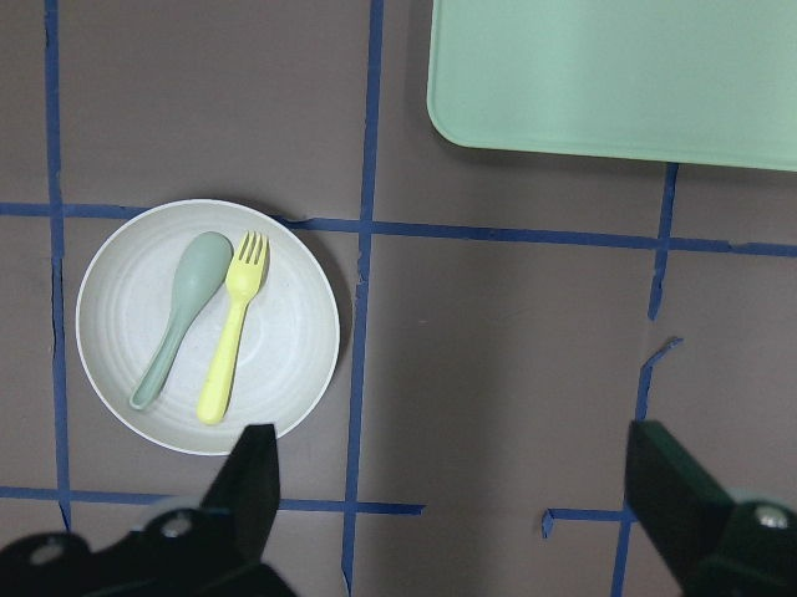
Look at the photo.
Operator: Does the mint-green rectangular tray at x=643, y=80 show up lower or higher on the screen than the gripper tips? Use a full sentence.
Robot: In the camera image, the mint-green rectangular tray at x=643, y=80 appears higher than the gripper tips.
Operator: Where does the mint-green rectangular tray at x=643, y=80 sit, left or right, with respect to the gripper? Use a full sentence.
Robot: To reach the mint-green rectangular tray at x=643, y=80, the hand has to go right.
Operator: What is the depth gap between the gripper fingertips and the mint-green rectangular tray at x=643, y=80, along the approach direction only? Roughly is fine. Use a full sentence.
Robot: Along the gripper's pointing direction, the mint-green rectangular tray at x=643, y=80 lies ahead of the fingertips by 32 centimetres.
